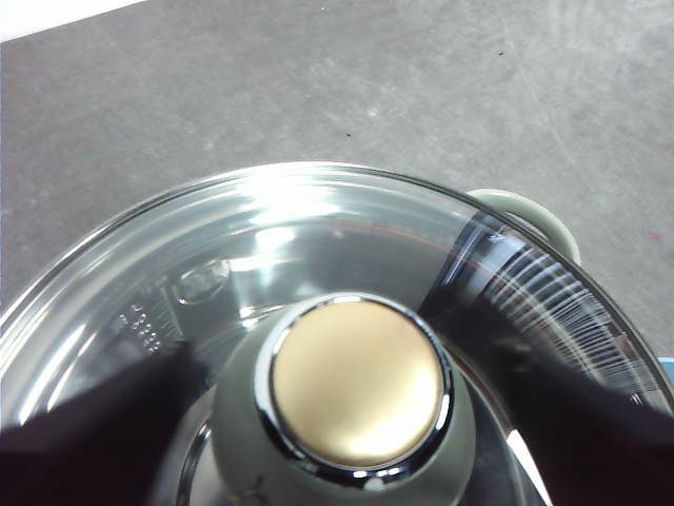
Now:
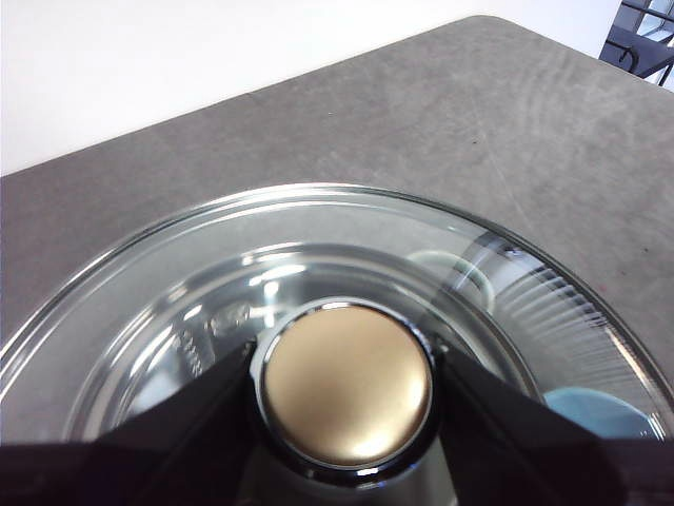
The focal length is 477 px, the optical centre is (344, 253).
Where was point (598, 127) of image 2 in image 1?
[643, 42]
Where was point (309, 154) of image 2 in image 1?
[298, 60]
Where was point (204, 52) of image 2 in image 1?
out of view
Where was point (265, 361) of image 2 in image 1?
moved
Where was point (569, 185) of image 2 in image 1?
[614, 110]
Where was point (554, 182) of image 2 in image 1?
[596, 107]
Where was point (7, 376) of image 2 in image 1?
out of view
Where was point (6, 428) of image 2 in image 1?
out of view
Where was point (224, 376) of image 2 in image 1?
on the gripper
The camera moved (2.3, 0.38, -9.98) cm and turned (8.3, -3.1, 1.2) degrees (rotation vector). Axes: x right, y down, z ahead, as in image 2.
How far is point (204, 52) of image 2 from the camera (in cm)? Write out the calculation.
Match in image 1: out of view, so can't triangulate
Estimated depth ≈ 64.1 cm
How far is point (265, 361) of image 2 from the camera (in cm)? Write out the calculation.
Match in image 1: it moved, so can't triangulate
Estimated depth ≈ 10.7 cm
